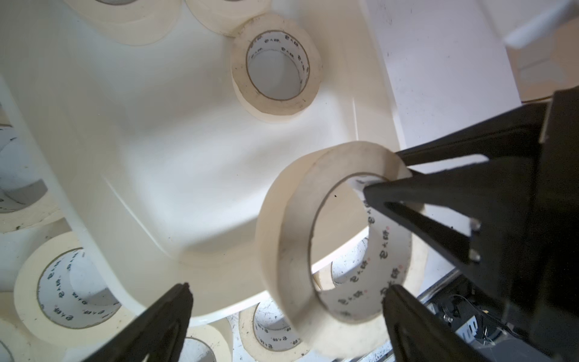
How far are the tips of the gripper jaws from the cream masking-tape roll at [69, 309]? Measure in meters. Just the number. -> 0.286
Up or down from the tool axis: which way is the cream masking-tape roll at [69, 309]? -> down
